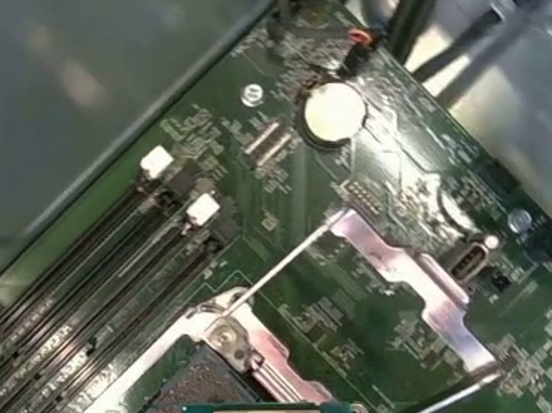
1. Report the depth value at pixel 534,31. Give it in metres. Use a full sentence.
Pixel 534,31 sits 0.231 m from the camera.
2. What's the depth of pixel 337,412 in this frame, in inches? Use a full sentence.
Measured from the camera, pixel 337,412 is 6.1 in away.
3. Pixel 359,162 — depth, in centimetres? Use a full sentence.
Measured from the camera, pixel 359,162 is 20.6 cm away.
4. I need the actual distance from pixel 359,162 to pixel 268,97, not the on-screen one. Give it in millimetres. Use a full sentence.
The estimated distance from pixel 268,97 to pixel 359,162 is 38 mm.
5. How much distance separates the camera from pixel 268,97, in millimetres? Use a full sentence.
The estimated depth of pixel 268,97 from the camera is 206 mm.
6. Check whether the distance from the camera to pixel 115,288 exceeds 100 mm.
yes
